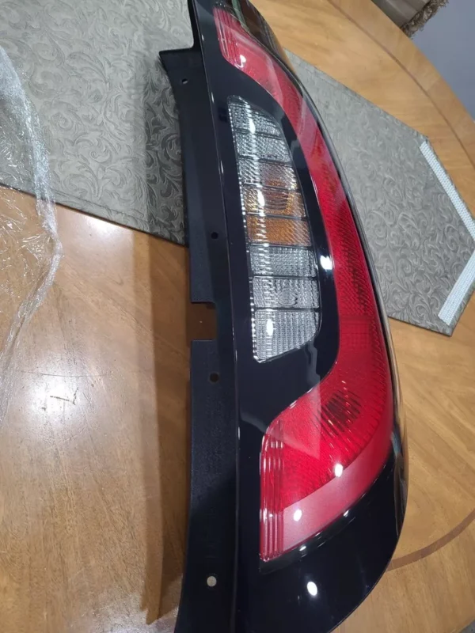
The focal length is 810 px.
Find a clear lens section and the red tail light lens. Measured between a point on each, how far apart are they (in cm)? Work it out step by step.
Clear lens section: pixel (275, 235), depth ≈ 71.6 cm
Red tail light lens: pixel (361, 372), depth ≈ 68.6 cm
Offset in the image plane ≈ 13.9 cm
Depth offset = 71.6 - 68.6 = 3.0 cm
Distance = sqrt(offset in the image plane^2 + depth offset^2) = sqrt(13.9^2 + 3.0^2) = 14.2 cm
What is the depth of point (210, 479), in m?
0.671
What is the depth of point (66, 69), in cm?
81.0
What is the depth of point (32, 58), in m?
0.795
